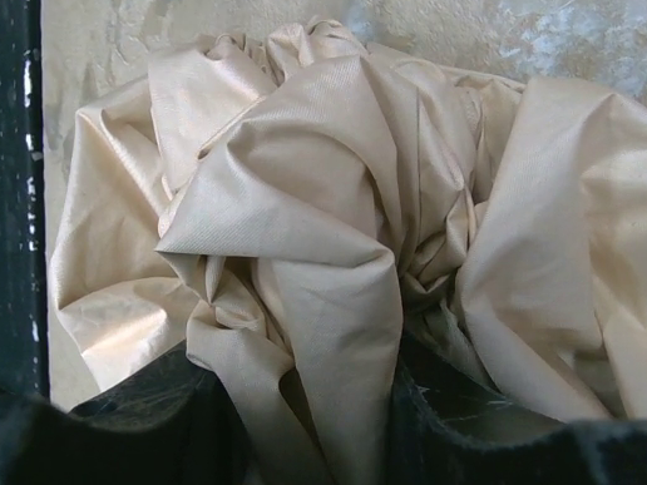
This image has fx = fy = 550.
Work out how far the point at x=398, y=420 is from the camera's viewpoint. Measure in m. In camera coordinates, the point at x=398, y=420 has a depth of 0.094 meters.
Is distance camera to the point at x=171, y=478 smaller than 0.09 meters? Yes
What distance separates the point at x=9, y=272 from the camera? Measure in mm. Relative to the camera, the point at x=9, y=272 sits at a depth of 253 millimeters.
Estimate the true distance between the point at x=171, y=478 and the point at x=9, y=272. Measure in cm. The distance from the point at x=171, y=478 to the point at x=9, y=272 is 22.8 centimeters.
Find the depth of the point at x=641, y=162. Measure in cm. From the viewpoint of this photo, the point at x=641, y=162 is 8.9 centimeters away.
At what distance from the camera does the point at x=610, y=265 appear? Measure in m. From the viewpoint of this photo, the point at x=610, y=265 is 0.093 meters away.
